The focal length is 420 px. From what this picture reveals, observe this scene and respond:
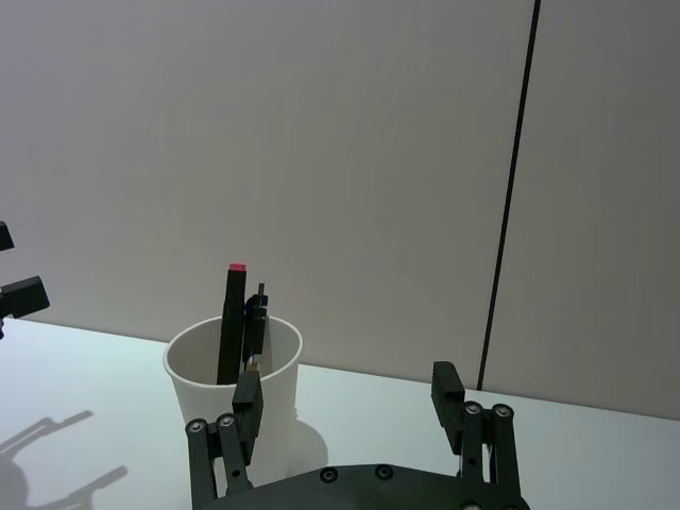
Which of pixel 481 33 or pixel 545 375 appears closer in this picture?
pixel 481 33

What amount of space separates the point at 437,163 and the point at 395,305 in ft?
0.45

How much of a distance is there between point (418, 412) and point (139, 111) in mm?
381

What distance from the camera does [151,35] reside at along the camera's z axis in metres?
0.36

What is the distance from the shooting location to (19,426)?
1.216 feet

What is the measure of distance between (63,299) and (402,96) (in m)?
0.45

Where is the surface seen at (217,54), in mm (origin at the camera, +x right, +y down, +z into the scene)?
(-103, -172, 356)

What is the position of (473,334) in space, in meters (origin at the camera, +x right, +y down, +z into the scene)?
(0.126, 0.073, 0.389)

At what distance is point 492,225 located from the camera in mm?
351

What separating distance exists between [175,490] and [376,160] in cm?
30.7

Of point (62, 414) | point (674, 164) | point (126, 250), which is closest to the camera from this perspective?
point (674, 164)

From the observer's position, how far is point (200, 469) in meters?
0.13

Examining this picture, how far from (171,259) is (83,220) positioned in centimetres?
11.0

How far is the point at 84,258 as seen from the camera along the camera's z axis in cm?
47.1

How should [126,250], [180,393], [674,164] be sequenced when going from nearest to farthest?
[180,393], [674,164], [126,250]

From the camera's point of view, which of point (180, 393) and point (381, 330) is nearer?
point (180, 393)

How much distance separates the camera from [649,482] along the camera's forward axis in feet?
1.01

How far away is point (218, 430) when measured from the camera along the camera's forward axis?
142 mm

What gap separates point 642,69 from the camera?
288mm

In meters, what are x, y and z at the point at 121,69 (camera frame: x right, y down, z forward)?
(-0.199, -0.171, 0.382)

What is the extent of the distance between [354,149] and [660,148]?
0.23m

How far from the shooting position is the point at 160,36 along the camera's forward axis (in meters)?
0.36

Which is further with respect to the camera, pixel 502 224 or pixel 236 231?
pixel 236 231
